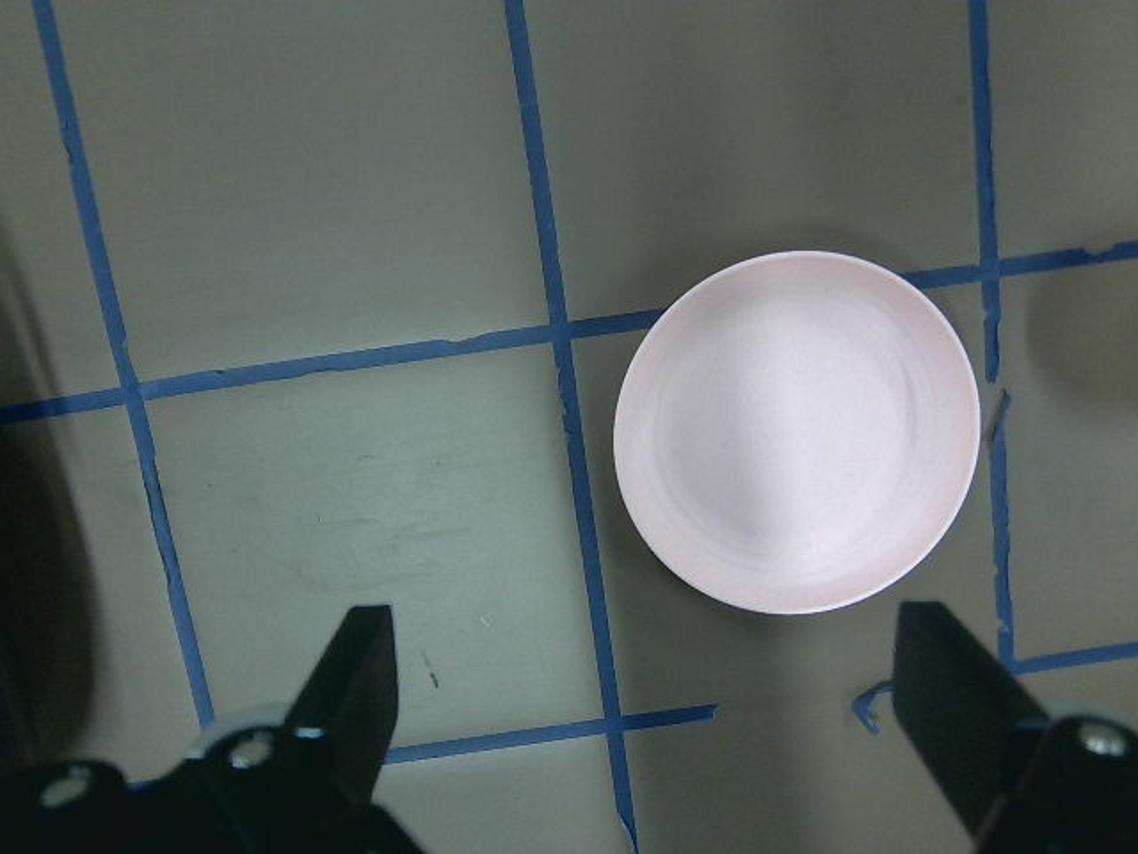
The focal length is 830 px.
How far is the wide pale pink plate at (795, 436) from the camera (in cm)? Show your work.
Physical size ~ 19.7 cm
Edges: (616, 432), (978, 432)
Size in pixels = 978 - 616 = 362 px
Distance from the camera = focal length * physical size / size in pixels = 830 * 19.7 / 362 = 45.2 cm
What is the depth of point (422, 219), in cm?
44.9
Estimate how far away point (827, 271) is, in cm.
43.9
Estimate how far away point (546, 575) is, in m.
0.487
